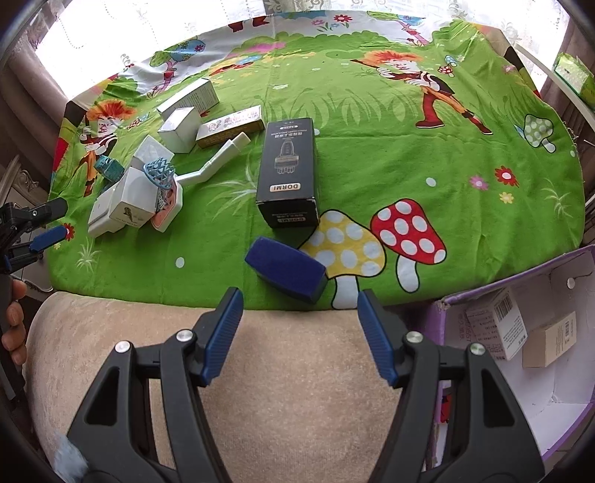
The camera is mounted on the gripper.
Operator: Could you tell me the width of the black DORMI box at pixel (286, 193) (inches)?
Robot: 1.5in
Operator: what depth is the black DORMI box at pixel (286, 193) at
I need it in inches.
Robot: 5.6in
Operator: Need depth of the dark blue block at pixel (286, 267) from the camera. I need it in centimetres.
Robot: 13.4cm
